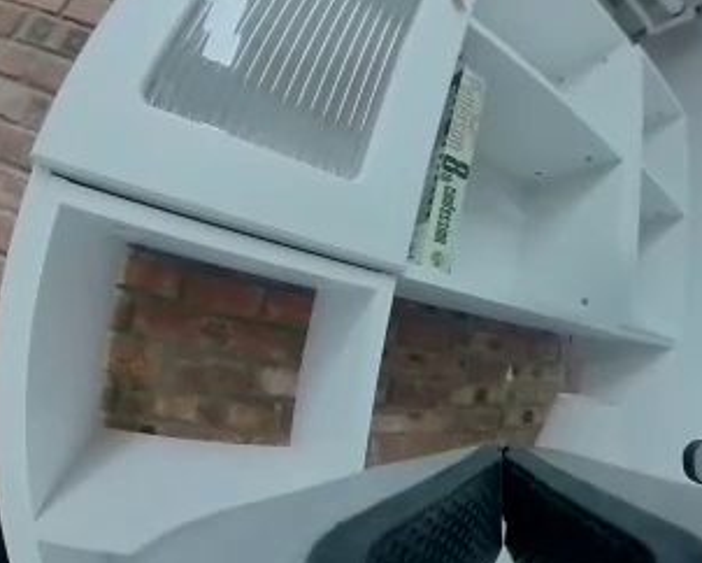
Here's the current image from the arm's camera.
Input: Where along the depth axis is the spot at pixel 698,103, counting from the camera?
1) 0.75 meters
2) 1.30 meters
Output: 1) 0.75 meters
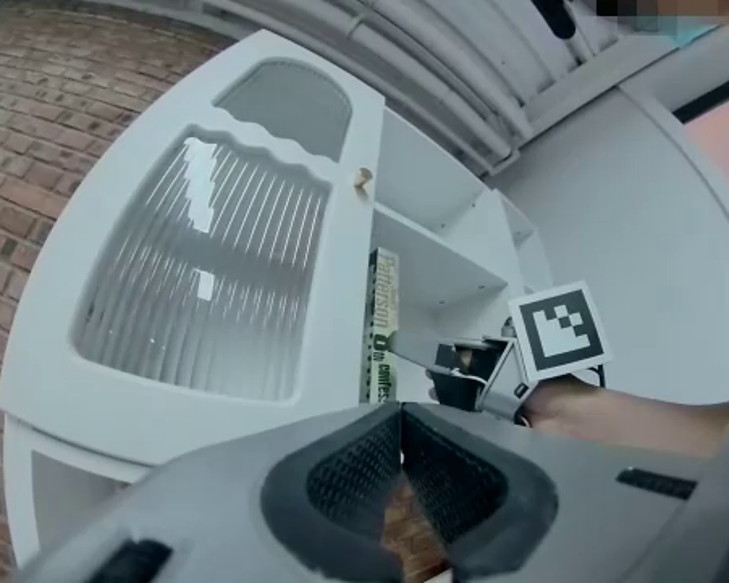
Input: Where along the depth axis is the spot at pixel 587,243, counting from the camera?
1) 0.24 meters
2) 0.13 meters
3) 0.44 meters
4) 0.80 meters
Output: 4) 0.80 meters
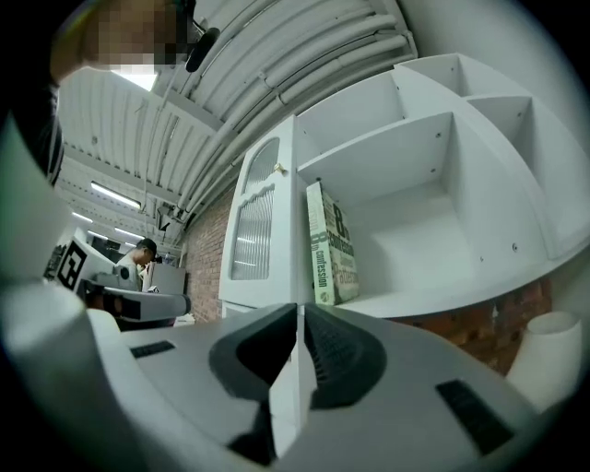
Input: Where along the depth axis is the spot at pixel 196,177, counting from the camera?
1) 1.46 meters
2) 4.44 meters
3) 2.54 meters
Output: 1) 1.46 meters
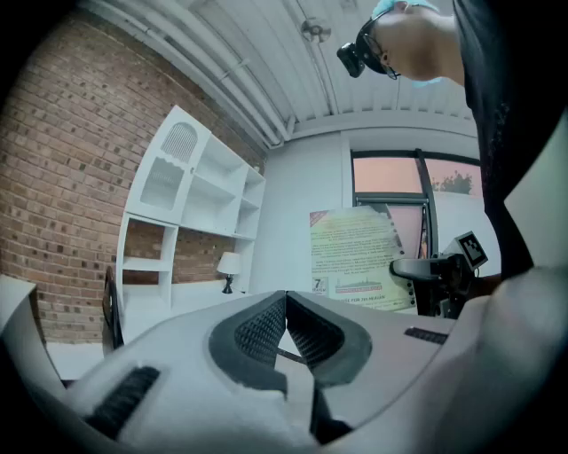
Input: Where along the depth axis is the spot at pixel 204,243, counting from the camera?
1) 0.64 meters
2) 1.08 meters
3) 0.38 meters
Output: 2) 1.08 meters
